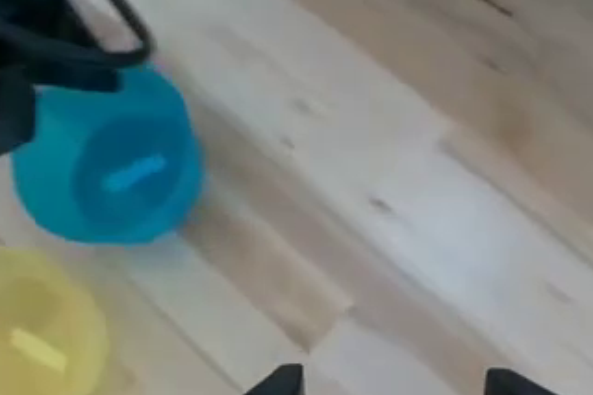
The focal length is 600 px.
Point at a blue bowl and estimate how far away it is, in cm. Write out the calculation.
Position in the image: (112, 162)
Opposite edges: (15, 185), (197, 141)
Span in pixels = sqrt((197 - 15)^2 + (185 - 141)^2) = 187 px
Physical span: about 12.5 cm
Distance = focal length * physical span / span in pixels = 600 * 12.5 / 187 = 40.1 cm
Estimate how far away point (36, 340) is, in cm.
40.2
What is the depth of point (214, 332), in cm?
39.1
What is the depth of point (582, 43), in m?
0.39
